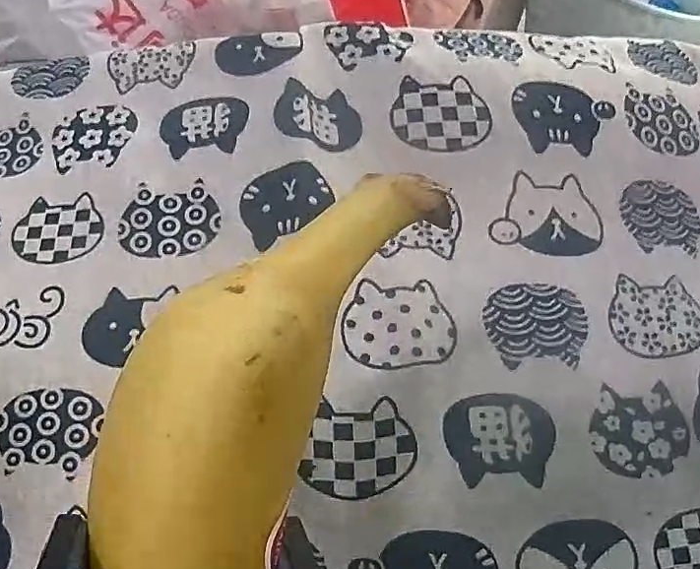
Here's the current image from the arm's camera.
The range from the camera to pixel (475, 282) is 0.226m.
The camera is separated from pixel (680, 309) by 0.215m.
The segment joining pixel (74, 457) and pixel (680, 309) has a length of 0.234m.
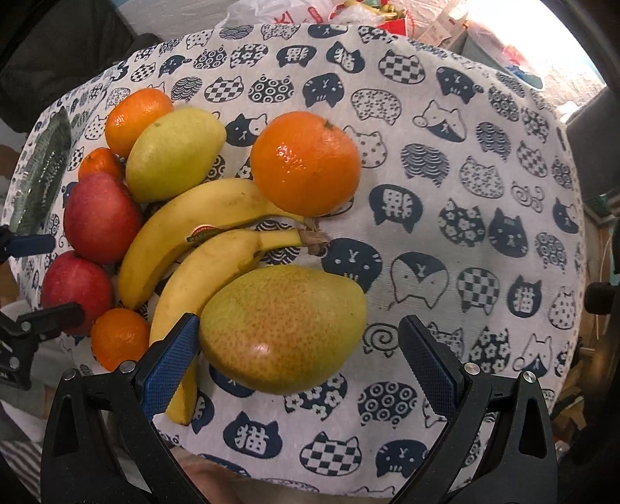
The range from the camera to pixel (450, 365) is 0.067m.
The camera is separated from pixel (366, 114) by 0.166m.
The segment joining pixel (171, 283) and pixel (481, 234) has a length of 0.218m.
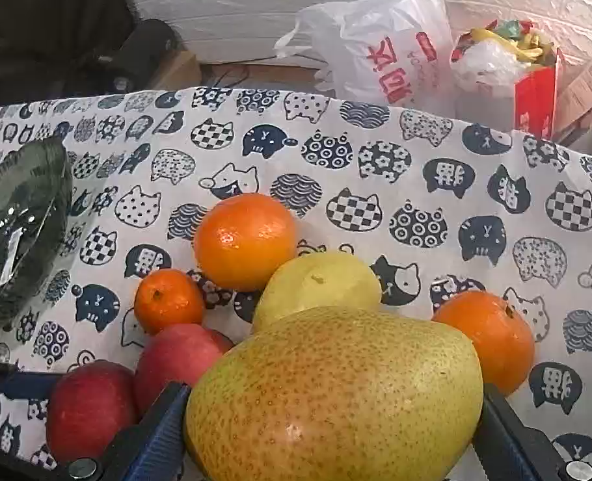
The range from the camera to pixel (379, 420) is 0.075m.
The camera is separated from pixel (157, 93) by 0.407m.
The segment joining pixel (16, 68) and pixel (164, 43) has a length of 0.402m.
